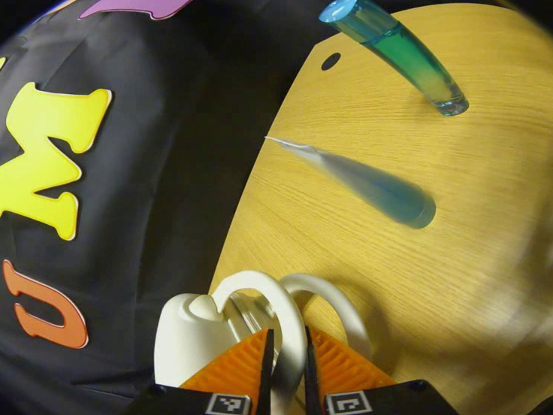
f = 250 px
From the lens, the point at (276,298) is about 0.119 m away.
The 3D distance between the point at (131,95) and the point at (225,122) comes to 0.215 m.
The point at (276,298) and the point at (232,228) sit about 0.396 m from each other.
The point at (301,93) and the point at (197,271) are 0.490 m apart.
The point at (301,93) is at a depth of 0.425 m.
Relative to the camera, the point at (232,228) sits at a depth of 0.503 m.
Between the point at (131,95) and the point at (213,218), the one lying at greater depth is the point at (213,218).
